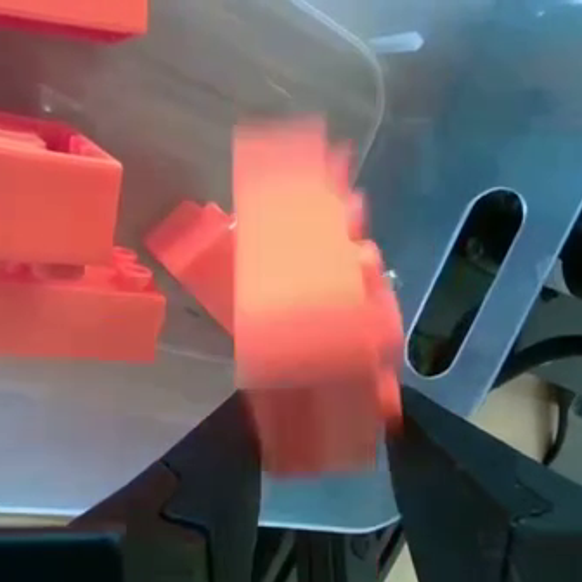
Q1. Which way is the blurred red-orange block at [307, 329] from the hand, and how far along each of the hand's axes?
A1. 0.005 m to the left, 0.021 m up, 0.010 m back.

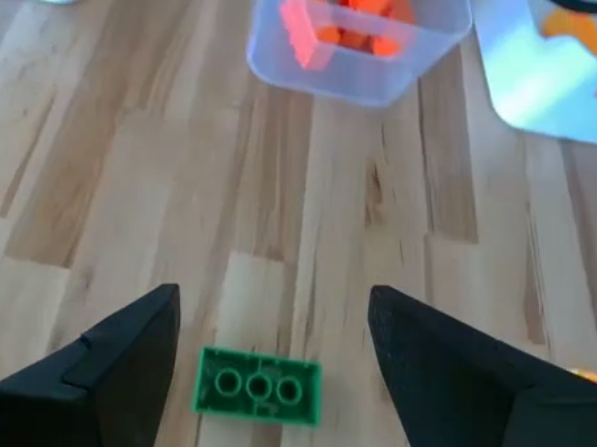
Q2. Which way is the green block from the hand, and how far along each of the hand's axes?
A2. 0.003 m to the left, 0.094 m down, 0.083 m forward.

